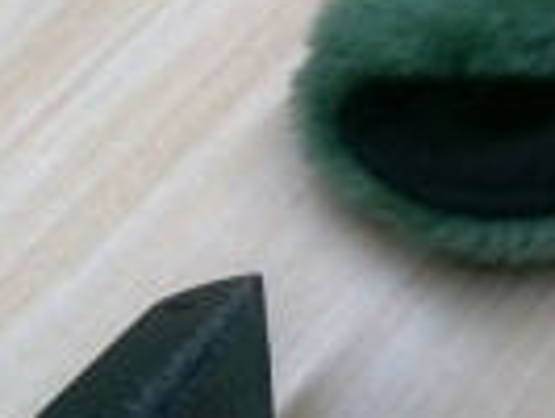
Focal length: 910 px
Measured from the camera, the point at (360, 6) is 11.1 cm away.
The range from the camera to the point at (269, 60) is 13.9 cm.
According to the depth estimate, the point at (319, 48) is 11.3 cm from the camera.
